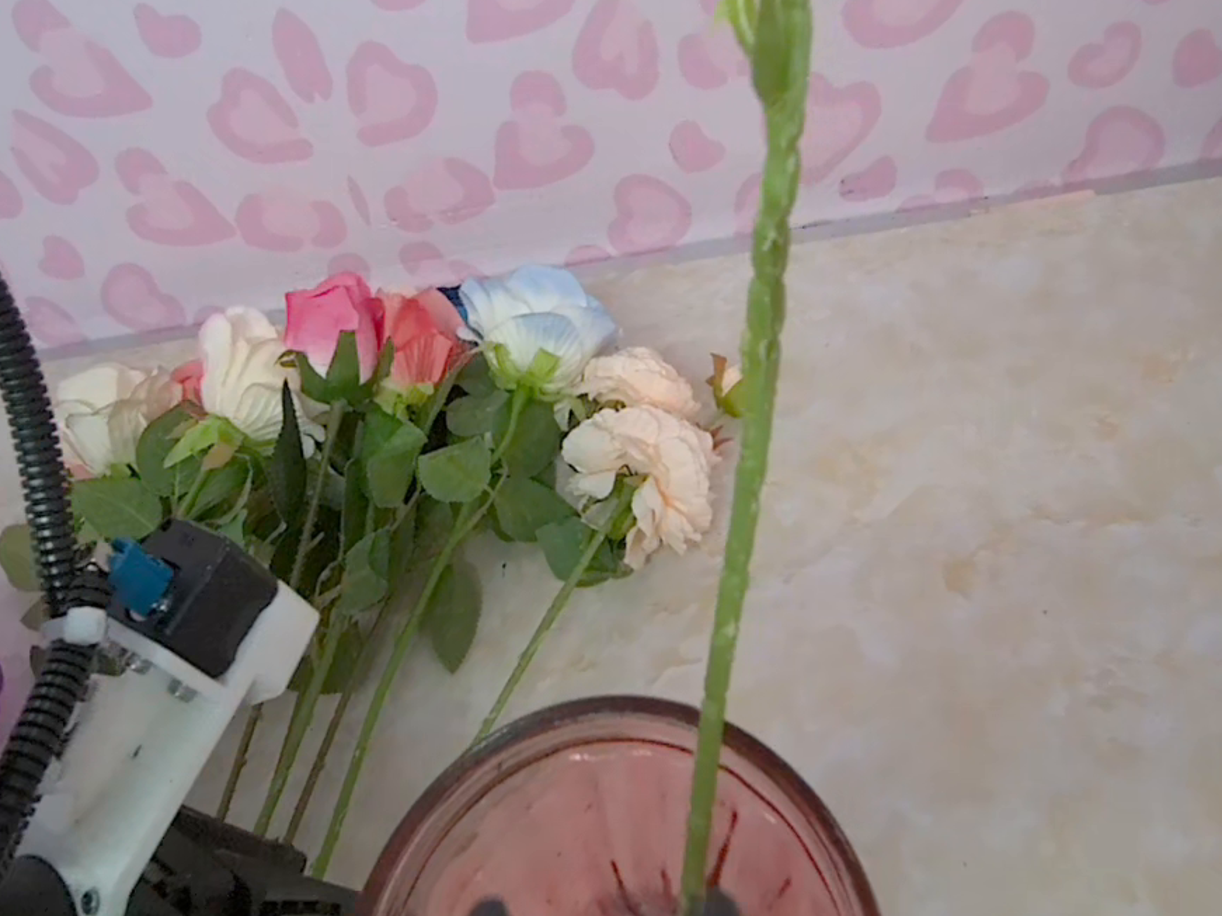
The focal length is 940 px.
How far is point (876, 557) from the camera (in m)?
0.452
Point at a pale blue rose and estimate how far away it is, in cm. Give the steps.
Pixel: (532, 312)
Edges: (490, 280), (582, 376)
Size in pixels = sqrt((582 - 490)^2 + (376 - 280)^2) = 133 px
True size ≈ 6.7 cm
Distance = focal length * true size / size in pixels = 940 * 6.7 / 133 = 47.4 cm
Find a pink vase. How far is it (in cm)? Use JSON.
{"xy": [550, 825], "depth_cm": 19.5}
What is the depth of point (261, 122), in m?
0.601
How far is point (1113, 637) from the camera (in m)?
0.404
